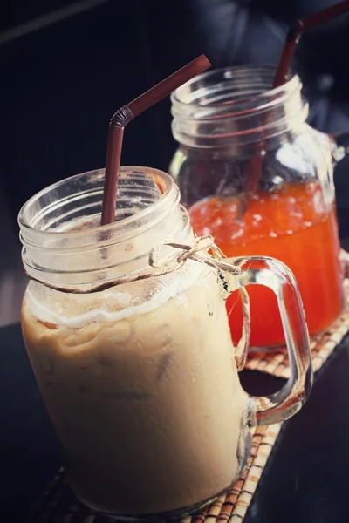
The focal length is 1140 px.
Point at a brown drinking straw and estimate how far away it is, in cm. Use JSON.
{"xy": [126, 118], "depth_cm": 44.3}
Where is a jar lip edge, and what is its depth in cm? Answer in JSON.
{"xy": [94, 228], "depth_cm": 43.2}
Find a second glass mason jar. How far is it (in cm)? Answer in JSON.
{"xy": [142, 348], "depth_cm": 43.6}
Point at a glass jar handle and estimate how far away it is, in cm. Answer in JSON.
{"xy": [290, 331], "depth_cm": 47.4}
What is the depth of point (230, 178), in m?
0.561
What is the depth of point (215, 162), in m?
0.561
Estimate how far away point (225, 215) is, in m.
0.565
